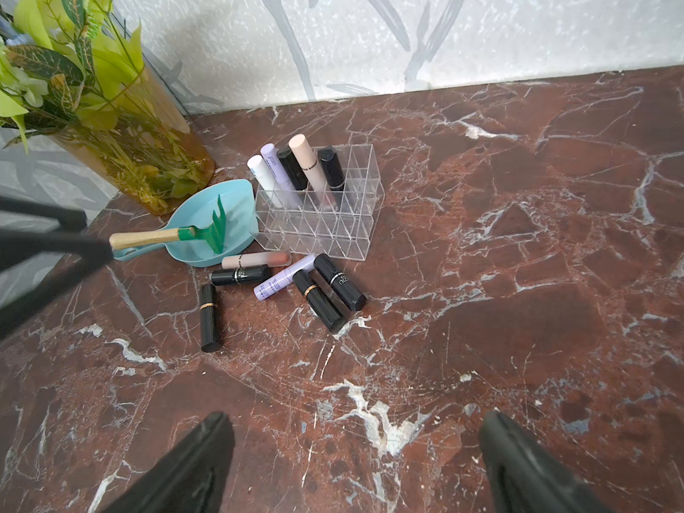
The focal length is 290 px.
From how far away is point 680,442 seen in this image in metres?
0.179

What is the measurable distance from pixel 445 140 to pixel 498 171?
0.087 meters

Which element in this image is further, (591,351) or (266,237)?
(266,237)

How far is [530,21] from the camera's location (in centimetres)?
38.4

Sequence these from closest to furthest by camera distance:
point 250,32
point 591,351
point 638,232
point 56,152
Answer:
point 591,351
point 638,232
point 250,32
point 56,152

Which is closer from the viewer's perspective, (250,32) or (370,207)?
(370,207)

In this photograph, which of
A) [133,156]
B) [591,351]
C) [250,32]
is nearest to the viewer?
[591,351]

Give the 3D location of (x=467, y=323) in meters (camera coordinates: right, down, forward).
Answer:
(0.114, 0.057, 0.261)

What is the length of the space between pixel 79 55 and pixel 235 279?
337 mm

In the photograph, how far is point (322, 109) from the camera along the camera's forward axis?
0.533 metres

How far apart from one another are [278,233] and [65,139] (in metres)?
0.303

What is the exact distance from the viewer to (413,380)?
0.251 m

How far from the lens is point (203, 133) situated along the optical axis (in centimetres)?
63.8

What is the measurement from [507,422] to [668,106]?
0.430m

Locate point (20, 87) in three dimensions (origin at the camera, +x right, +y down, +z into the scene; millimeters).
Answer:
(-369, -182, 352)

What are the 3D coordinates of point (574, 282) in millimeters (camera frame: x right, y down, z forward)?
(206, 21, 248)

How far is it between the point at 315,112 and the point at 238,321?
37.2cm

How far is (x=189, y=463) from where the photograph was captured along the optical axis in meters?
0.075

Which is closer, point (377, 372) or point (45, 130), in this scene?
point (377, 372)

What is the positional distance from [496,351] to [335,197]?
0.716ft

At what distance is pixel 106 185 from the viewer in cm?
66.4

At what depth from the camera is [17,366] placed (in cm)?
43.7

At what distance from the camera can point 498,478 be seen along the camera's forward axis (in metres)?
0.087
